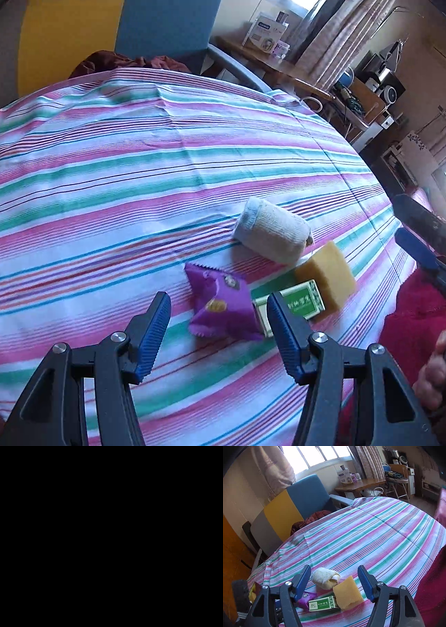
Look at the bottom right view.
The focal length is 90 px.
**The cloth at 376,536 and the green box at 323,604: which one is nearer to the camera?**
the green box

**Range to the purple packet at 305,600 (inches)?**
7.1 inches

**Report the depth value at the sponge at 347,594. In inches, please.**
6.2 inches

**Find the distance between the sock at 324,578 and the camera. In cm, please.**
20.2 centimeters

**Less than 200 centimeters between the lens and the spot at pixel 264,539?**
yes

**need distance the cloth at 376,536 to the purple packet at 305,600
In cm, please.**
30.1 centimeters

